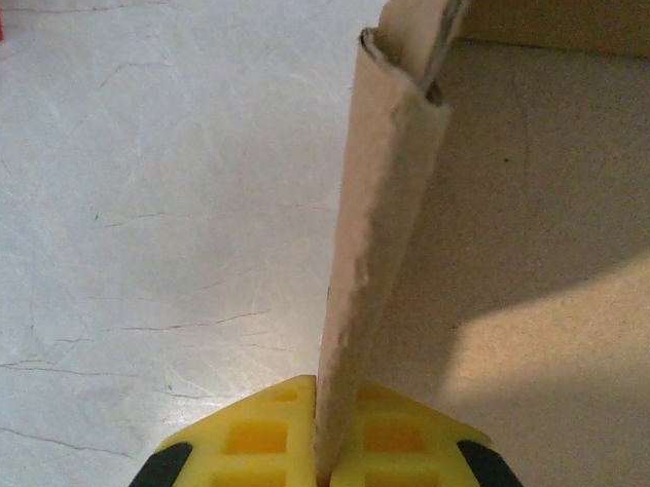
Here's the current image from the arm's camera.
(1) From this vantage point, how far off is the spot at pixel [574, 29], in mm? Digits only.
Solution: 113
(2) From where the camera is, is the spot at pixel [63, 229] the more distant one compared to the spot at pixel [285, 396]?
Solution: Yes.
(3) Depth estimate for the spot at pixel [273, 170], please. In mm, please. Digits only.
Solution: 120
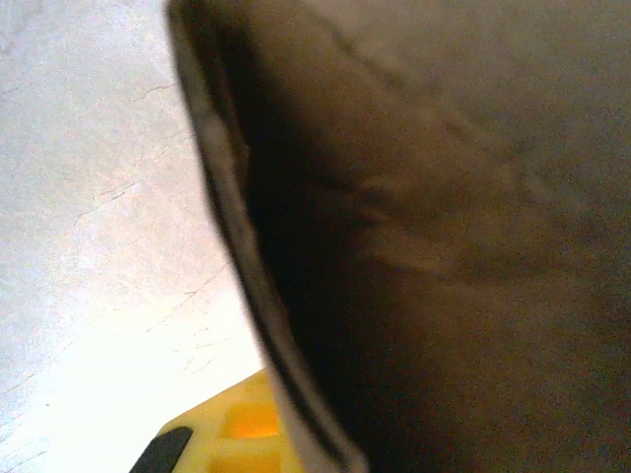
(4) From this vantage point, how far off is the spot at pixel [428, 198], in mm? Digits only.
Solution: 201
(5) From where the camera is, is the spot at pixel [73, 377] the more distant one compared to the spot at pixel [218, 420]?
Solution: Yes.
(6) Depth estimate for the spot at pixel [41, 164], please. In mm, please. Digits only.
Solution: 187
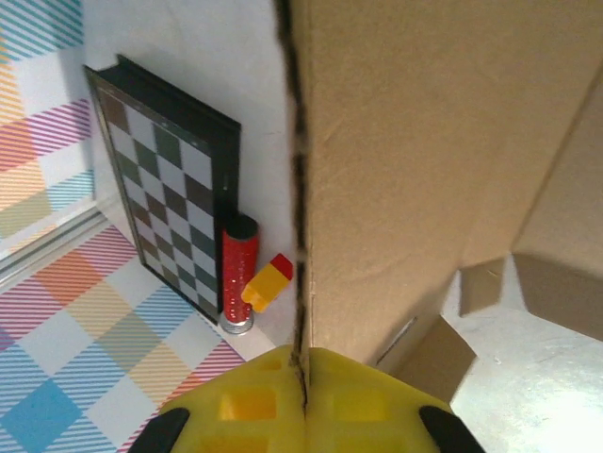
(7) From this vantage point, how far off is the spot at pixel [37, 429], in mm? Digits only.
Solution: 614
(8) From where the camera is, is the spot at pixel [548, 233] the more distant one compared to the spot at pixel [226, 324]?
Solution: No.
(9) Depth estimate for the spot at pixel [210, 125], please. In mm, please. Digits only.
Solution: 341
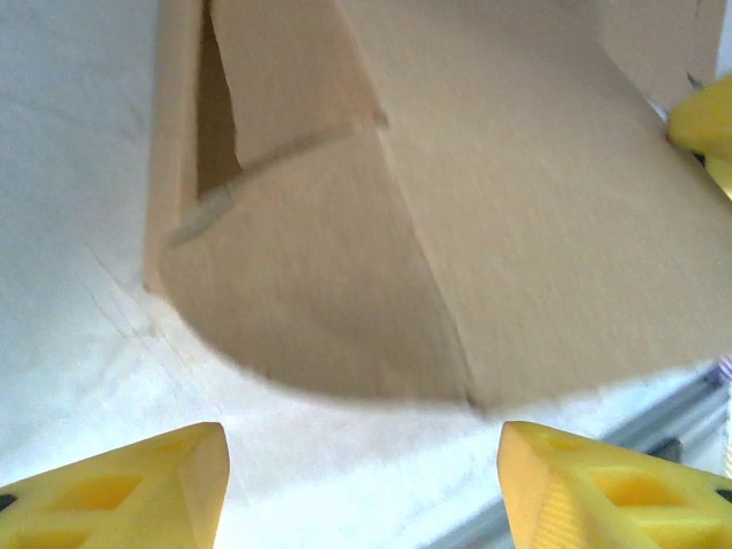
(10) From this vantage point, how far off is the spot at pixel [37, 77], in mm? Digits only.
Solution: 133
(11) From where the camera is, is the spot at pixel [89, 414] the more distant one compared to the spot at pixel [697, 495]?
Solution: Yes.
(12) Depth estimate for the spot at pixel [38, 120], please. In mm, please. Digits only.
Solution: 134
